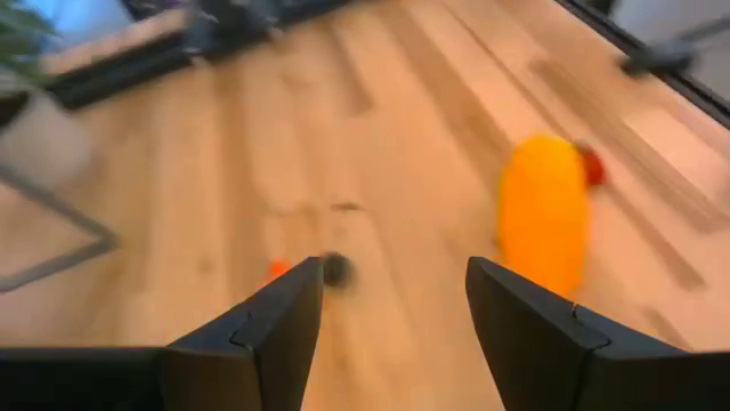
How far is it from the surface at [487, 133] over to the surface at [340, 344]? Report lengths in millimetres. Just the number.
215

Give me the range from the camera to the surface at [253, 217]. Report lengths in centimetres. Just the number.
32.9

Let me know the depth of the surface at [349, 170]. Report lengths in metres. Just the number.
0.335

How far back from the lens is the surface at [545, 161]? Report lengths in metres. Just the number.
0.224

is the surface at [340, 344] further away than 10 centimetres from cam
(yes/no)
Yes.

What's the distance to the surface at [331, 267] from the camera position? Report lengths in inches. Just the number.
11.2

